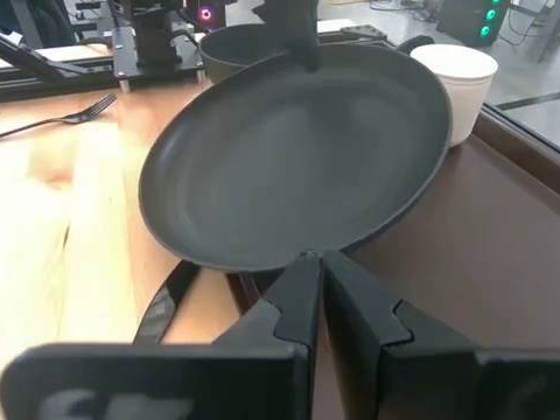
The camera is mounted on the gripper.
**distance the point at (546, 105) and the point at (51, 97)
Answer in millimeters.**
2535 millimeters.

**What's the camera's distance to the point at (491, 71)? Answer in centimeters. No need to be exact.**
37 centimeters.

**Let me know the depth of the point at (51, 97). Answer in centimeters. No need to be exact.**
50 centimeters.

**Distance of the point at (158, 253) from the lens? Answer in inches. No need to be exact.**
12 inches.

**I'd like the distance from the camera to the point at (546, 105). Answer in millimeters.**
2168 millimeters.

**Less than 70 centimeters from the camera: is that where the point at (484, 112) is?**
Yes.

